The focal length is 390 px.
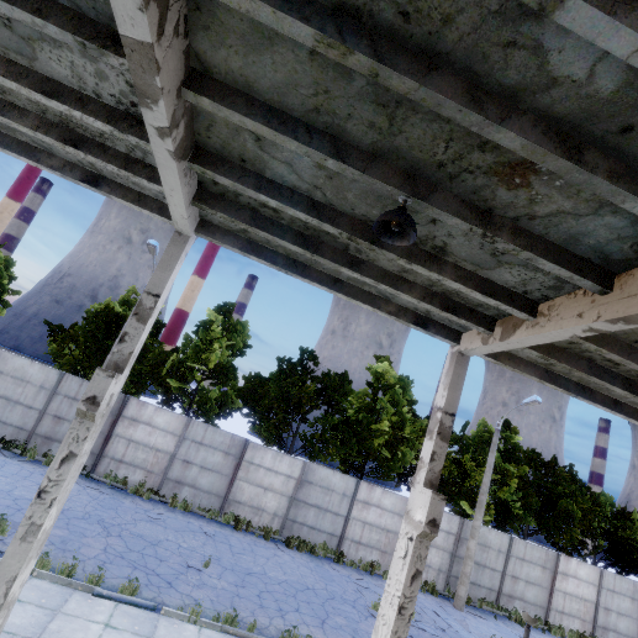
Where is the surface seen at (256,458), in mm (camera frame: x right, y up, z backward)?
(-3078, -6769, -19156)

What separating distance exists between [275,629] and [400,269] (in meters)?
10.2

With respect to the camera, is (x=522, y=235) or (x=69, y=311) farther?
(x=69, y=311)

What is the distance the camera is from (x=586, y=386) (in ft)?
28.4

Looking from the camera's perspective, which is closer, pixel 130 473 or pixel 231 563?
pixel 231 563

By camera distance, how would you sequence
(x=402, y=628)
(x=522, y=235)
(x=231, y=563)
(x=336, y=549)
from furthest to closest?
(x=336, y=549), (x=231, y=563), (x=402, y=628), (x=522, y=235)

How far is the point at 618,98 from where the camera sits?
3258 millimetres

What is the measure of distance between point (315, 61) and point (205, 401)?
2091 centimetres

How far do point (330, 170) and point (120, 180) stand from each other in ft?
14.0

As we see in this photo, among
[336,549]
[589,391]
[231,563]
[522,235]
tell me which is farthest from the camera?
[336,549]

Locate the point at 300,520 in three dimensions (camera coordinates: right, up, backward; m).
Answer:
(-0.92, -9.81, -19.27)

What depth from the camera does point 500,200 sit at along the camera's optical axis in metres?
4.65

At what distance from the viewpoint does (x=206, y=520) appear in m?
17.5

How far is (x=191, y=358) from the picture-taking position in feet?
72.4

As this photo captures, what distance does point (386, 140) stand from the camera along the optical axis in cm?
438

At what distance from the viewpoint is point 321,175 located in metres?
5.26

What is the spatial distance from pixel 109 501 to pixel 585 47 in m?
18.4

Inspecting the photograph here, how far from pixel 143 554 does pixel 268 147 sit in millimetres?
12554

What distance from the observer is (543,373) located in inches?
333

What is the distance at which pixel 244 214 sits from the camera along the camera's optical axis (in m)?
6.51

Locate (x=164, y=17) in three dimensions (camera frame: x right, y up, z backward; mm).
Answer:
(-1326, 2583, -3362)

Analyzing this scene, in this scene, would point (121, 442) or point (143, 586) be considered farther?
point (121, 442)

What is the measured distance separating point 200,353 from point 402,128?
1844cm
